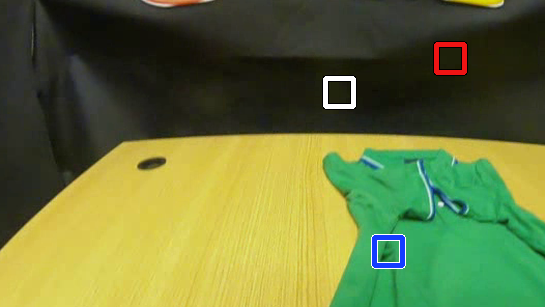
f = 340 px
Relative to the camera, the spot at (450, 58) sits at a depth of 57 cm.
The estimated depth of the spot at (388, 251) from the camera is 29 cm.
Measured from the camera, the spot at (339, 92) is 65 cm away.
